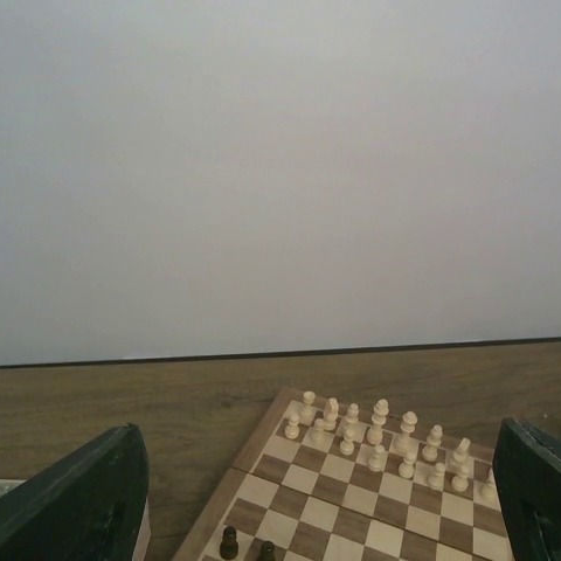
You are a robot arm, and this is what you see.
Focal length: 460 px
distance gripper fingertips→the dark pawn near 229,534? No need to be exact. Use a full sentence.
The separation between the fingertips and the dark pawn near 229,534 measures 33 centimetres.

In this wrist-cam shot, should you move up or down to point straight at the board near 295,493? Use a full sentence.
Going by the hand-eye camera, the hand must shift toward the board down.

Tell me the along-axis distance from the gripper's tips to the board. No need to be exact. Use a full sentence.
Looking down the gripper's axis, the fingertips are behind the board by 24 centimetres.

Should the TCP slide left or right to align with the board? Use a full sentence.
The lateral correction needed for the board is to the left.

